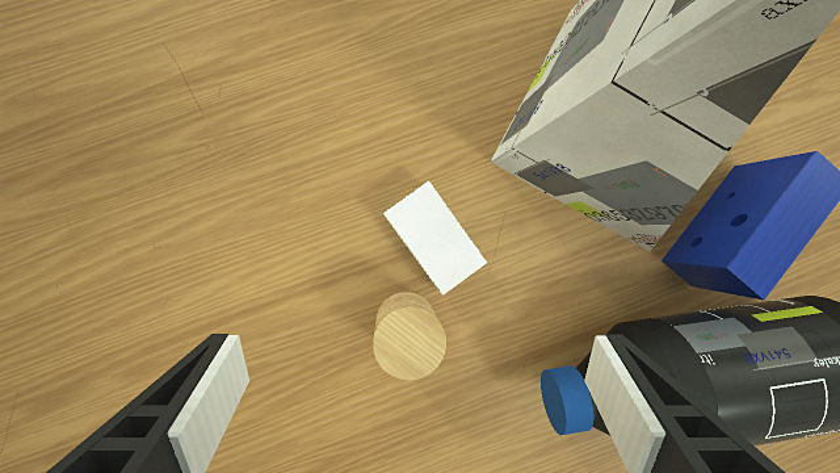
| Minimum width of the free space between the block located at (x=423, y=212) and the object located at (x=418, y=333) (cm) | 0.9 |
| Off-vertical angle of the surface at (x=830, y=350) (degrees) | 59 |
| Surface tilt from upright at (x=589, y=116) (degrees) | 0 |
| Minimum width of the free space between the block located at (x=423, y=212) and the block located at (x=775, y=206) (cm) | 10.7 |
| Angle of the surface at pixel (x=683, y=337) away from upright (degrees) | 29 |
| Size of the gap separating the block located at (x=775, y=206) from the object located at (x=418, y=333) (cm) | 13.5 |
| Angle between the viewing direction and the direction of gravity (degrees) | 5 |
